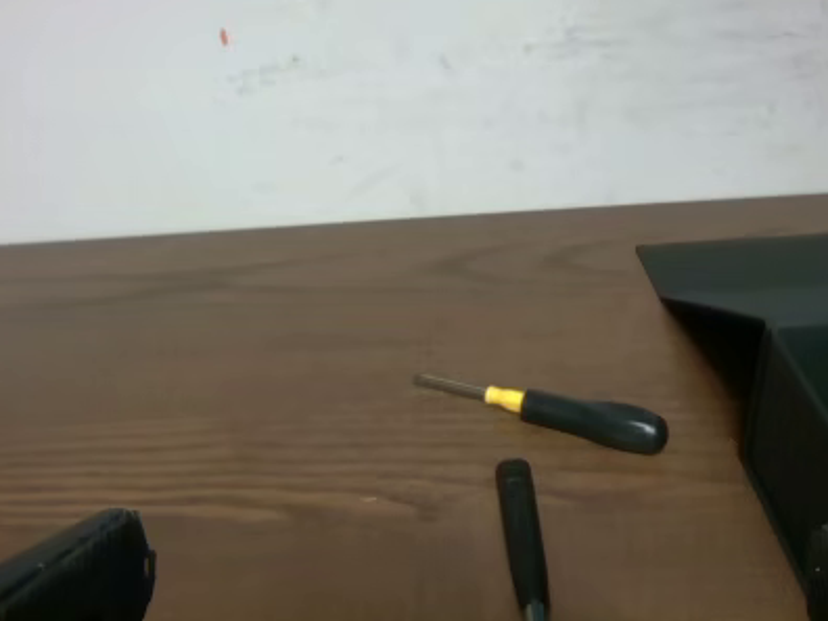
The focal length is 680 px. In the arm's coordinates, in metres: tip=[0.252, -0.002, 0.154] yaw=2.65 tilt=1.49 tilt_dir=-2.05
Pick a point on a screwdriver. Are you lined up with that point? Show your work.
Screwdriver: pixel (617, 425)
Where the gripper would land if it went straight down: below the picture
Gap right in the picture: about 0.059 m
Gap up in the picture: about 0.204 m
Picture right, in the arm's axes = (cos(yaw), sin(yaw)) = (cos(2.65), sin(2.65)) = (-0.882, 0.472)
Picture up, in the arm's axes = (-sin(yaw), cos(yaw)) = (-0.472, -0.882)
Move = gap right * picture right + gap up * picture up = 0.059 * (-0.882, 0.472) + 0.204 * (-0.472, -0.882) = (-0.148, -0.152) m
Target = tip + move = (0.252, -0.002) + (-0.148, -0.152) = (0.104, -0.154) m
Length of the move = sqrt((-0.148)^2 + (-0.152)^2) = 0.212 m
Lined up (within 0.02 m)? 0.212 >= 0.02, so no
